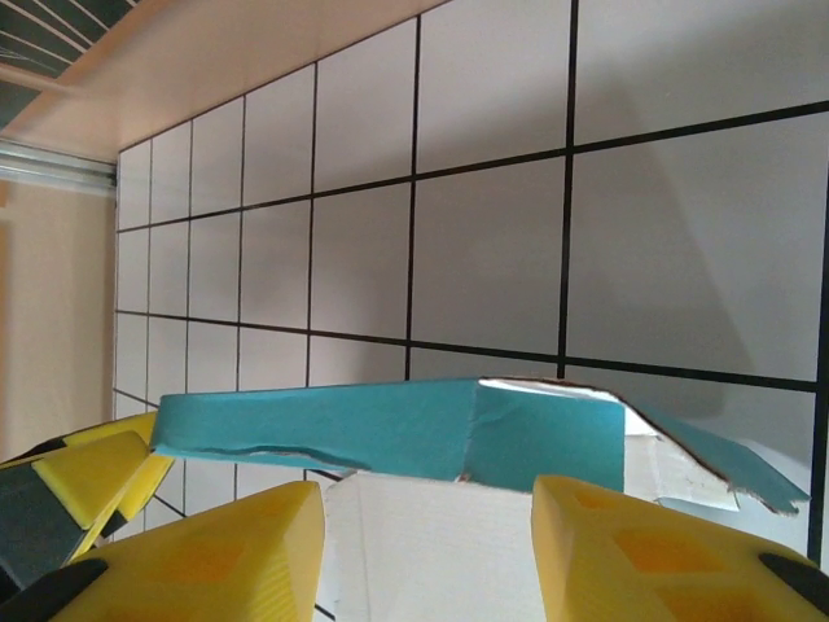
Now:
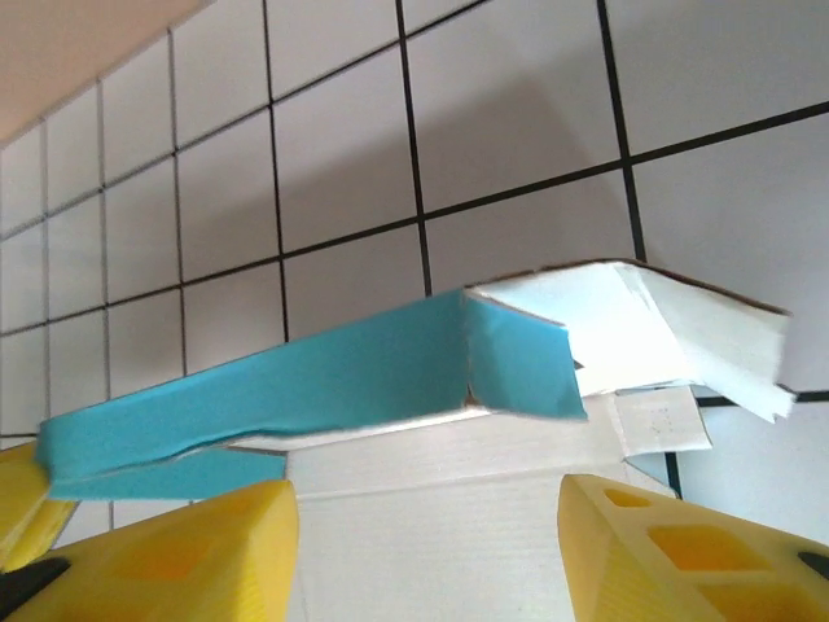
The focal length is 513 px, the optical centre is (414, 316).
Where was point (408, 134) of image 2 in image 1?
[561, 259]
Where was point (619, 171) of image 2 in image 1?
[810, 392]
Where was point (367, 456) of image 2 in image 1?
[471, 562]
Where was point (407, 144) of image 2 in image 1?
[558, 270]
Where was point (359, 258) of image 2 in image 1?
[488, 372]
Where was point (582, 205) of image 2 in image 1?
[753, 412]
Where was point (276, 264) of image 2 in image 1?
[403, 345]
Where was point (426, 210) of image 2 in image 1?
[569, 350]
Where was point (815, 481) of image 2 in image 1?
out of view
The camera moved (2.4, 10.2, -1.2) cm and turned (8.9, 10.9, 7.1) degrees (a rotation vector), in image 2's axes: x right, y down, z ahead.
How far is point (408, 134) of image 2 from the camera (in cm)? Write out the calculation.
Match in image 1: (561, 259)
Lens distortion: small
Corrected for the turn = (561, 259) rotated by (-8.9, -10.9, -7.1) degrees = (456, 328)
Disparity in y = 328 − 134 = 194 px
Pixels from centre = 328 − 316 = 12 px
Depth = (focal length × move down − pixels from centre × move ahead) ÷ disparity = (513 × 10.2 − 12 × (-1.2)) ÷ 194 = (5232.6 − (-14.4)) ÷ 194 = 5247 ÷ 194 = 27.0 cm
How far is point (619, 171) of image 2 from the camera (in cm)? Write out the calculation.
Match in image 1: (810, 392)
Lens distortion: small
Corrected for the turn = (810, 392) rotated by (-8.9, -10.9, -7.1) degrees = (691, 422)
Disparity in y = 422 − 171 = 251 px
Pixels from centre = 422 − 316 = 106 px
Depth = (focal length × move down − pixels from centre × move ahead) ÷ disparity = (513 × 10.2 − 106 × (-1.2)) ÷ 251 = (5232.6 − (-127.2)) ÷ 251 = 5359.8 ÷ 251 = 21.4 cm
